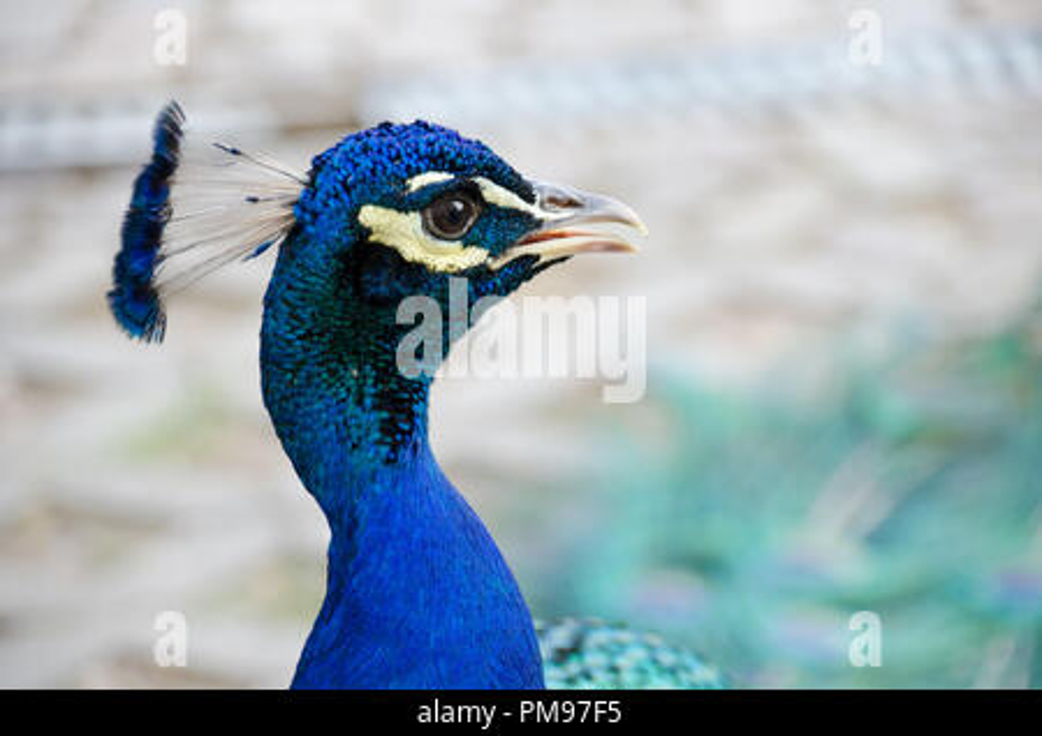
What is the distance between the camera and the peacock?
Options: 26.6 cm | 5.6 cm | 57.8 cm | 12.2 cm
57.8 cm
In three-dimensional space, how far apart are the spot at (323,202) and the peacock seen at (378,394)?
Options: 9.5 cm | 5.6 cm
5.6 cm
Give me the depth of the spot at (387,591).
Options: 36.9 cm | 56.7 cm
56.7 cm
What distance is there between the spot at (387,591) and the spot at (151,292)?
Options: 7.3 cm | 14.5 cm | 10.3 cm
10.3 cm
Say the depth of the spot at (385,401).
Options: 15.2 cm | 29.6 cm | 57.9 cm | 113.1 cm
57.9 cm
